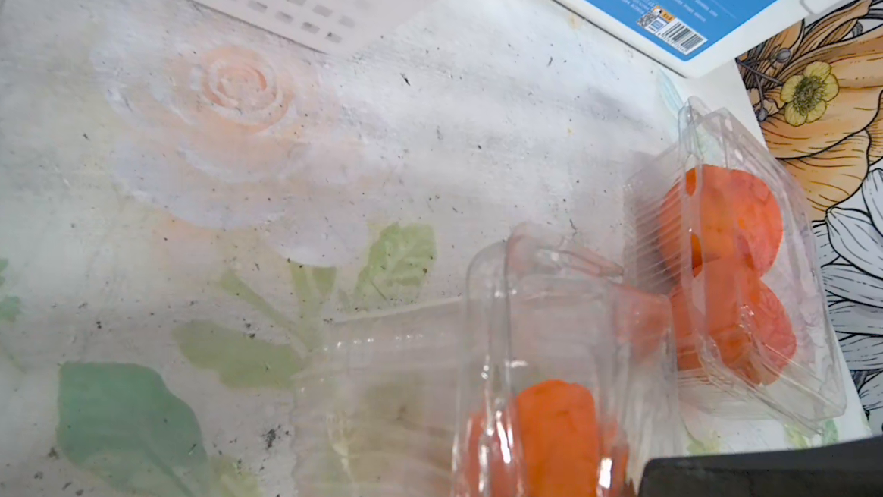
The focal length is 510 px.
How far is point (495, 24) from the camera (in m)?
0.311
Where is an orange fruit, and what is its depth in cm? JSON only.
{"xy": [738, 237], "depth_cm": 29.2}
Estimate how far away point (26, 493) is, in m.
0.133
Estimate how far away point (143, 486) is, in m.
0.148
